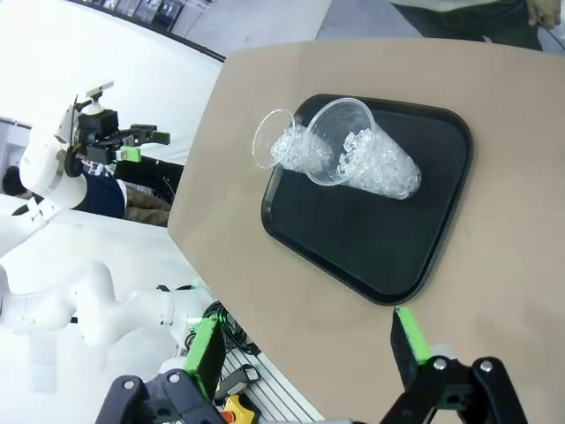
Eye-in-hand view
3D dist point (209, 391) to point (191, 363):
1.4 cm
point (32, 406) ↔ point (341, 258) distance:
213.0 cm
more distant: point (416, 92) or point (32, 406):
point (32, 406)
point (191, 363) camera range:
10.4 cm
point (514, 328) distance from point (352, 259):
25.3 cm
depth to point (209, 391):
10.5 cm
